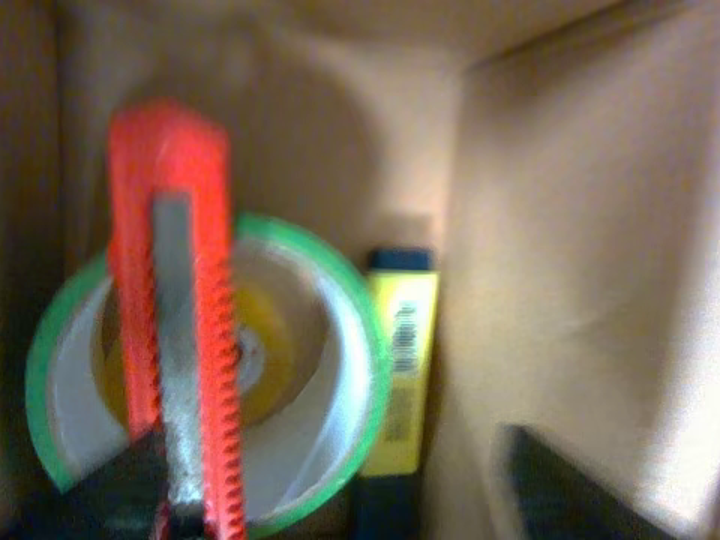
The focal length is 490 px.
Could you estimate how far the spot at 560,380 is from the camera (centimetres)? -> 12.3 cm
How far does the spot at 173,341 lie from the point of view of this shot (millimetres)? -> 106 mm
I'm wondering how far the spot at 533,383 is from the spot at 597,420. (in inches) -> 0.9 in
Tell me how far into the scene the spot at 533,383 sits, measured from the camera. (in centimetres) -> 13.3 cm
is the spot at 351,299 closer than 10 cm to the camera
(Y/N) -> N
